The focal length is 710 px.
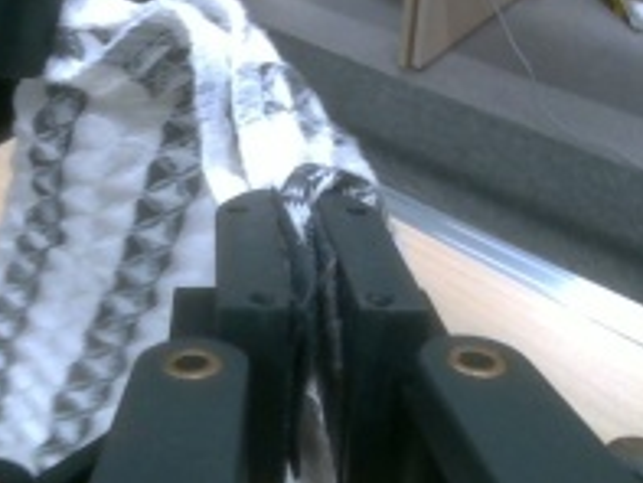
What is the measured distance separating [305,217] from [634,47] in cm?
207.7

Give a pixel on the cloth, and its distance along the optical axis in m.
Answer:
(106, 213), 0.157 m

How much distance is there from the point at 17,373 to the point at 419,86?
173.8cm

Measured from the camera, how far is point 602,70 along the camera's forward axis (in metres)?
1.865

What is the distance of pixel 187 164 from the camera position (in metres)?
0.146

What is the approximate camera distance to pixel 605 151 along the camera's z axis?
1.621 metres

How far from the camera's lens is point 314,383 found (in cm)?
8.6

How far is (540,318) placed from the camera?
48.9 centimetres

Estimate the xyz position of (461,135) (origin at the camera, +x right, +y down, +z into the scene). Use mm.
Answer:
(314, -245, 1668)

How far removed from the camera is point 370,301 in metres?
0.077

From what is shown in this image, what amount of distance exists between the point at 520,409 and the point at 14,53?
0.117 m

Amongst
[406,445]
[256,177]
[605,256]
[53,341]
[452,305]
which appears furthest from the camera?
[605,256]

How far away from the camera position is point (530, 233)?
1449 millimetres

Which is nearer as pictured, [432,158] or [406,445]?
[406,445]

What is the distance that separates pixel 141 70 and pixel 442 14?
1787mm

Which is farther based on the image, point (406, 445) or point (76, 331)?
point (76, 331)

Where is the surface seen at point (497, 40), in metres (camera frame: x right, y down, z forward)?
(0.467, -0.543, 1.961)

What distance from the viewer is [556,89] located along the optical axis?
180.0 cm
